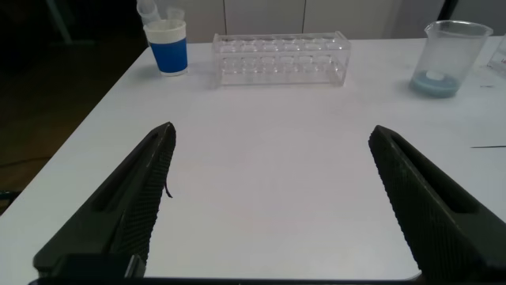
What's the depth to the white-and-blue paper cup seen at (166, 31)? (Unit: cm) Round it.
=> 45cm.
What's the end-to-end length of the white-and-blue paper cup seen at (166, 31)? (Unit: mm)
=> 101mm.
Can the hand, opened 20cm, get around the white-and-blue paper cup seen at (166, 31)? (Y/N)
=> Y.
